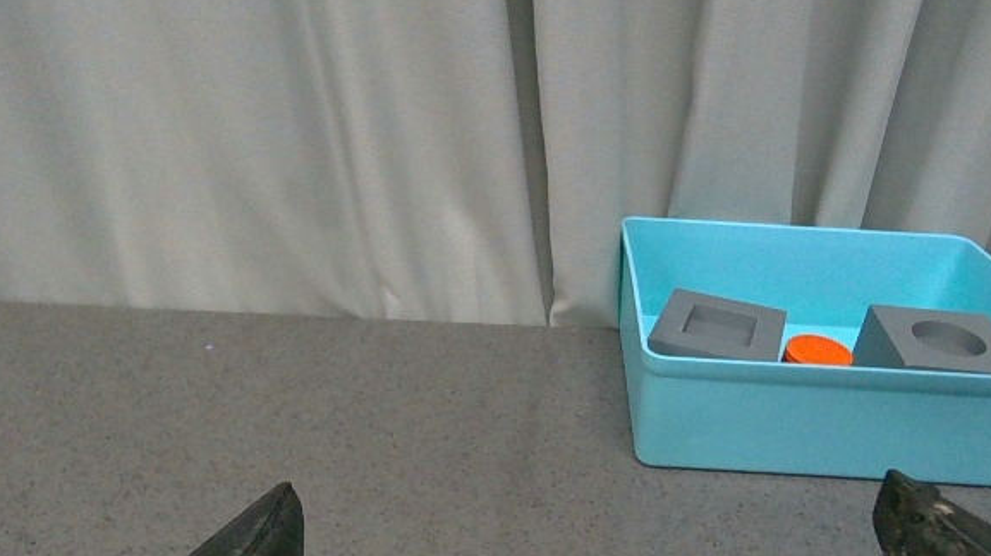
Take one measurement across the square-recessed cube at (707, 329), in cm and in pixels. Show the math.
Real size: about 8.9 cm
Endpoints: (659, 319), (780, 344)
Apparent size = sqrt((780 - 659)^2 + (344 - 319)^2) = 124 px
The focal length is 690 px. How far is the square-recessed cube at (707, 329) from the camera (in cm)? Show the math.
Depth = focal length * real size / apparent size = 690 * 8.9 / 124 = 49.5 cm
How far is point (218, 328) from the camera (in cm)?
65.9
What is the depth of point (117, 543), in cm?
43.5
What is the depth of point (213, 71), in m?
0.558
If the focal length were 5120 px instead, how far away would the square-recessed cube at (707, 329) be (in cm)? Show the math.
Depth = focal length * real size / apparent size = 5120 * 8.9 / 124 = 367.5 cm
